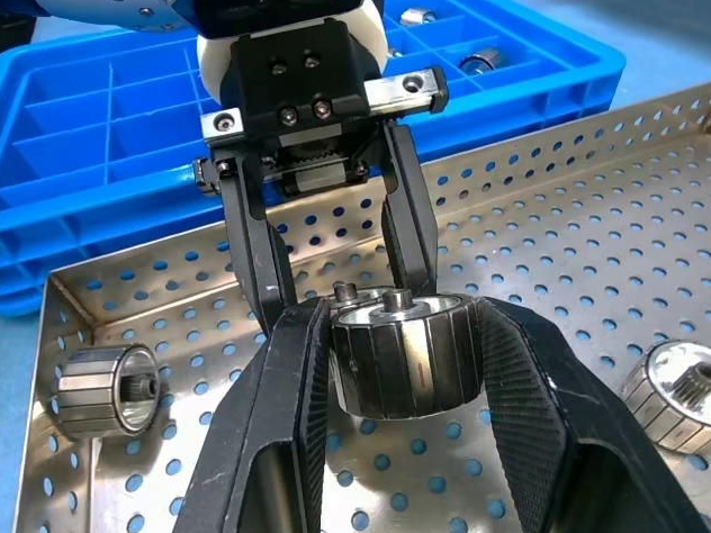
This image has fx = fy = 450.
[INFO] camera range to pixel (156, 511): 14.9 cm.
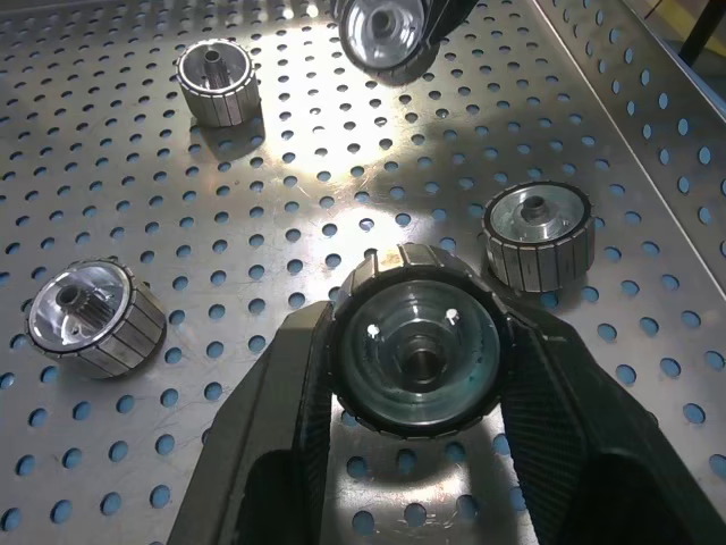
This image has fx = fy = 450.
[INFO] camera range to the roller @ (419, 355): 9.4 cm.
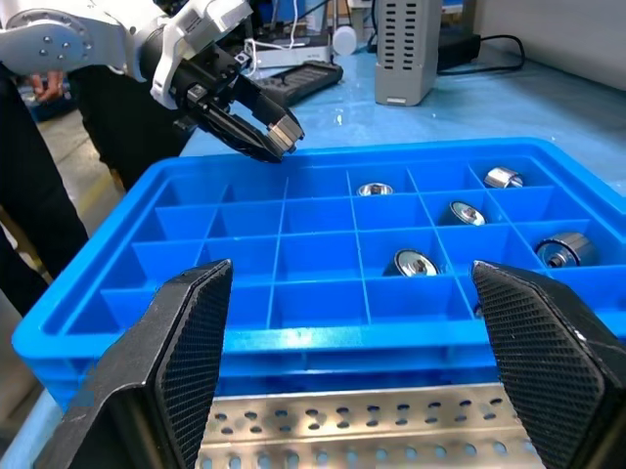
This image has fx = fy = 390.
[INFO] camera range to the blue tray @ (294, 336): 17.5 cm.
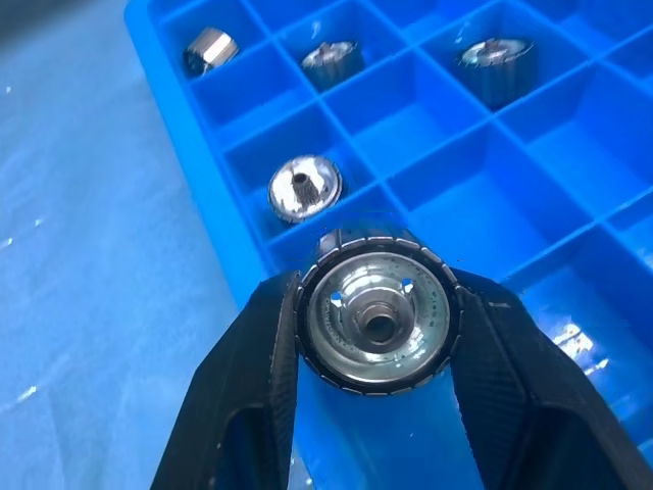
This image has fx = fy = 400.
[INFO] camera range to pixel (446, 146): 14.8 cm.
